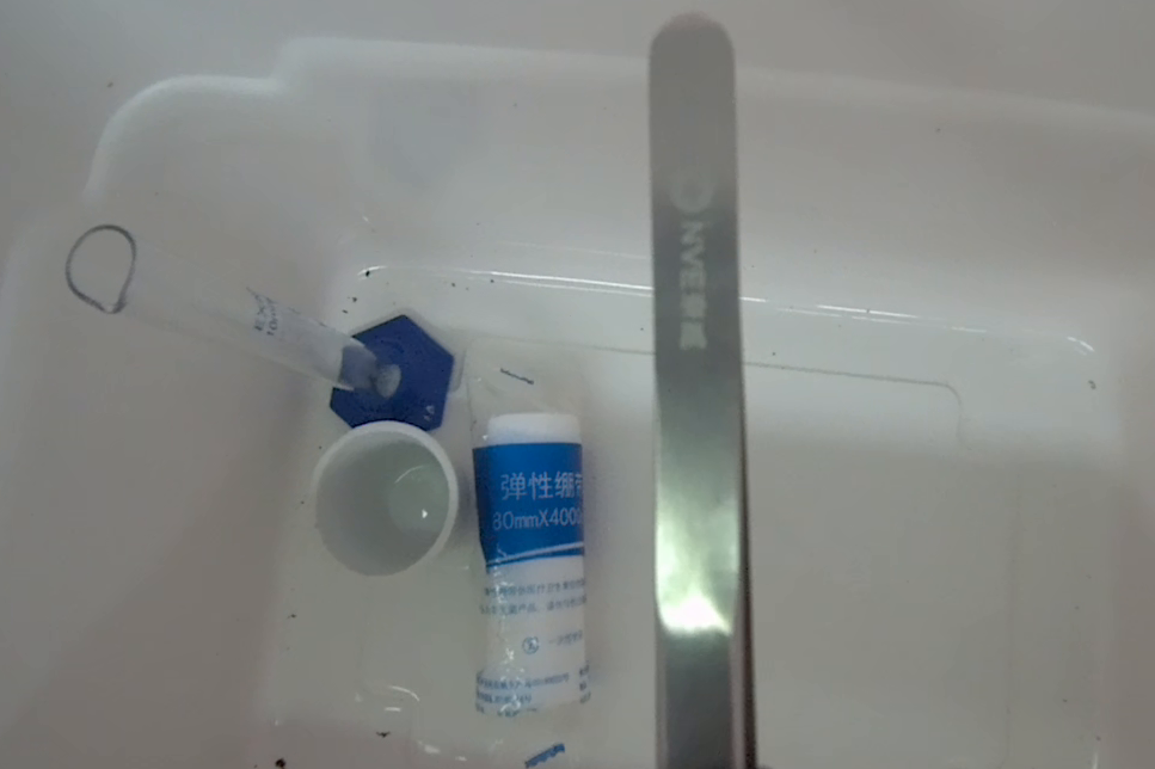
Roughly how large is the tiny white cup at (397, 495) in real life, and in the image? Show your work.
True size ≈ 4.2 cm
Edge pixels: (314, 508), (458, 487)
Size in pixels = sqrt((458 - 314)^2 + (508 - 487)^2) = 146 px
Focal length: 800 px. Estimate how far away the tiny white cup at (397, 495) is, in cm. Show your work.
Depth = focal length * true size / size in pixels = 800 * 4.2 / 146 = 23.0 cm
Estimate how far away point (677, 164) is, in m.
0.088
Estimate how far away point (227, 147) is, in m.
0.206
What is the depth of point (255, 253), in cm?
24.0
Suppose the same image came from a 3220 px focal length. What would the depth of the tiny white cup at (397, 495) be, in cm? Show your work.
Depth = focal length * true size / size in pixels = 3220 * 4.2 / 146 = 92.6 cm
